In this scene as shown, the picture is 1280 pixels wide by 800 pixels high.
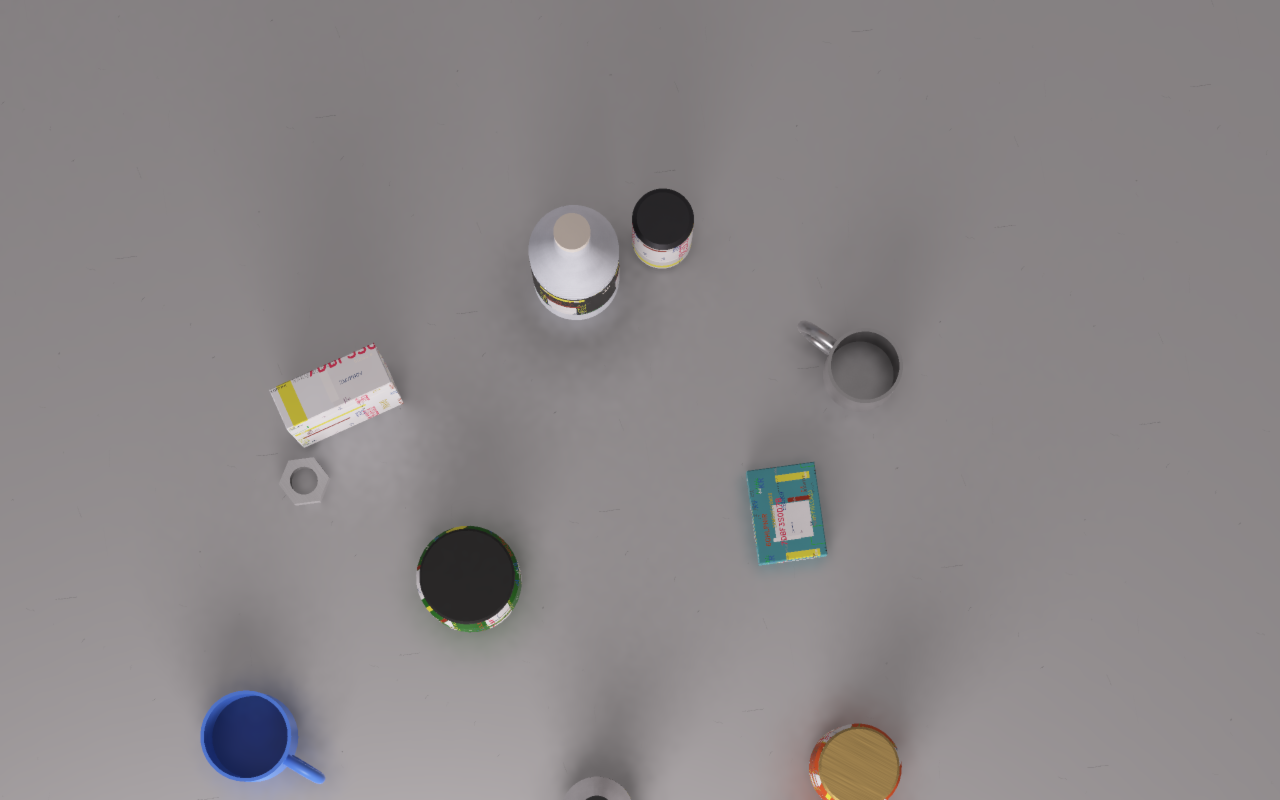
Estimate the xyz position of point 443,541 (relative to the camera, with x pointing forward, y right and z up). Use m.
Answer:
(3.510, -0.168, -0.121)

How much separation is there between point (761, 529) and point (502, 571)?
0.237 m

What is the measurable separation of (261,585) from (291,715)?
0.119 m

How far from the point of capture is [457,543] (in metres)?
3.510

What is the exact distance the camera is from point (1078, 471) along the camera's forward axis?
3.620 m

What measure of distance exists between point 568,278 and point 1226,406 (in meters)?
0.620

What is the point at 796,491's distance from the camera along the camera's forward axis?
358.3cm

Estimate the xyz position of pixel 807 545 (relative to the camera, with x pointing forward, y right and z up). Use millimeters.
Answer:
(3578, 146, -126)

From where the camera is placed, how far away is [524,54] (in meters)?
3.653

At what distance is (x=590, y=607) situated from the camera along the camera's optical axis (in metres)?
3.607

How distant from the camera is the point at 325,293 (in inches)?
143.02

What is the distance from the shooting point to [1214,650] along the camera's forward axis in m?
3.605

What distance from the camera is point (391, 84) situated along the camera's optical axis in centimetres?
365.1

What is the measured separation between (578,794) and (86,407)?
568mm
